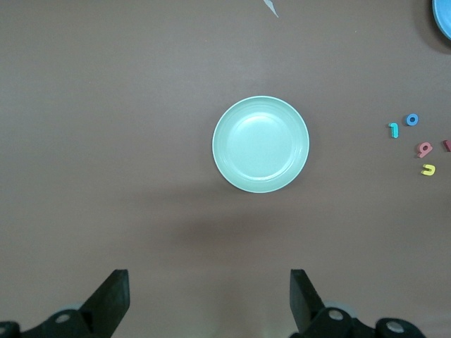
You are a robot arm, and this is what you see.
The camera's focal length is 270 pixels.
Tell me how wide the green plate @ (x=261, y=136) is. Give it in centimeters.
19.6

